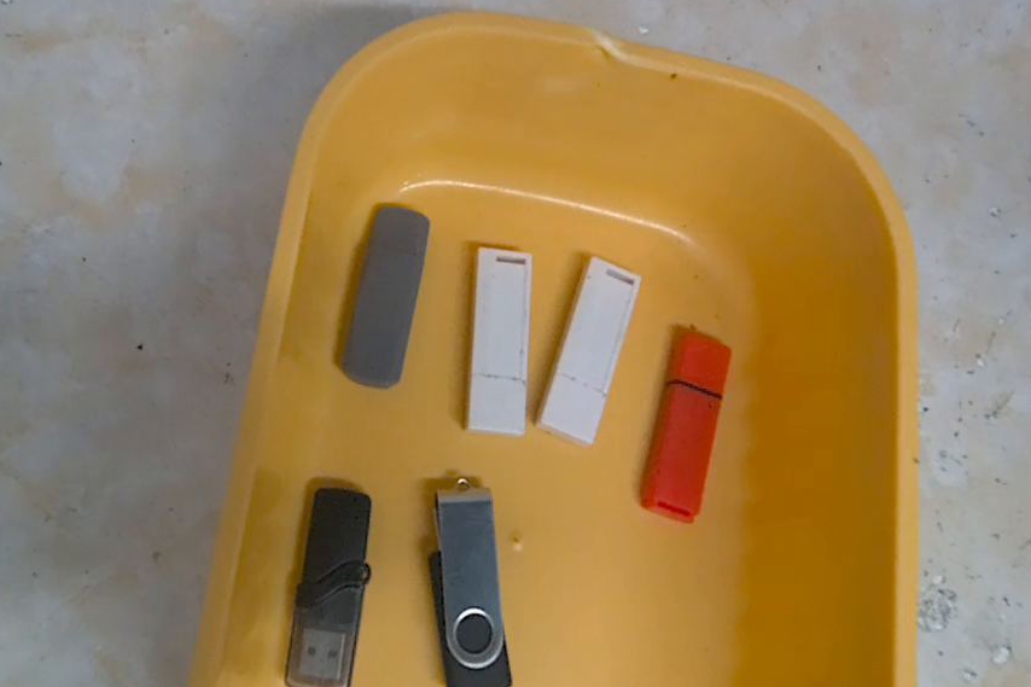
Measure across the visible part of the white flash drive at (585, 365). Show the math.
Real size: about 5.6 cm
Endpoints: (564, 437), (615, 266)
Size in the image = sqrt((615 - 564)^2 + (437 - 266)^2) = 178 px
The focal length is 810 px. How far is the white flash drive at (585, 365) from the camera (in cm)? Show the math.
Depth = focal length * real size / size in the image = 810 * 5.6 / 178 = 25.5 cm
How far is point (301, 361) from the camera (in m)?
0.242
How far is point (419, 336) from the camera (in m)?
0.260
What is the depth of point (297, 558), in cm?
24.0
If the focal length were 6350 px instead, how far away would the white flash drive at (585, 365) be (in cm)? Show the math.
Depth = focal length * real size / size in the image = 6350 * 5.6 / 178 = 199.8 cm
